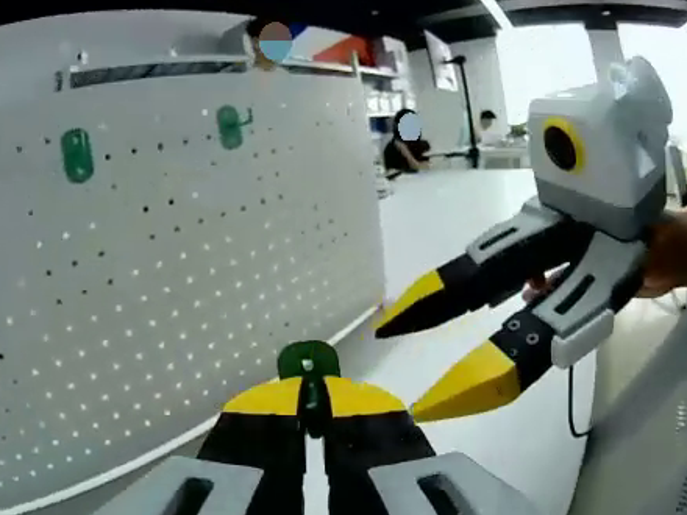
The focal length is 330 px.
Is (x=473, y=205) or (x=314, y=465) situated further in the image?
(x=473, y=205)

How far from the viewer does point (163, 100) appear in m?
0.24

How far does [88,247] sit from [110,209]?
37mm

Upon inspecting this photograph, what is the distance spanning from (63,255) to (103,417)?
0.16 metres

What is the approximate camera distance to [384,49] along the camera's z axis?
4027 millimetres

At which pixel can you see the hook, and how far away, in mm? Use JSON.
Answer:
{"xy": [306, 364], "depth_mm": 123}

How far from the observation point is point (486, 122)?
13.773ft

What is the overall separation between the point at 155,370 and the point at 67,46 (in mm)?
2871

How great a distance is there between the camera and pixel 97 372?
228mm

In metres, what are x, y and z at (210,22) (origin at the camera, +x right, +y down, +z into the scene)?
(-1.240, -2.245, 2.408)

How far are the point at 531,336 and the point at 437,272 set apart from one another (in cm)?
7.8

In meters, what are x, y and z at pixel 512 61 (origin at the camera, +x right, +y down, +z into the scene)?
(2.770, -2.931, 4.040)

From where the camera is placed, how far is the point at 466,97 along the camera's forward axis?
71.80 inches

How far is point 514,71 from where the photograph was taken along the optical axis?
4.09 metres

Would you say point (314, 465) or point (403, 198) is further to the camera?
point (403, 198)

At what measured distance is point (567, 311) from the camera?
0.12m

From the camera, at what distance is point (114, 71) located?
63.01 inches

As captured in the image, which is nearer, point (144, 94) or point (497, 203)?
point (144, 94)
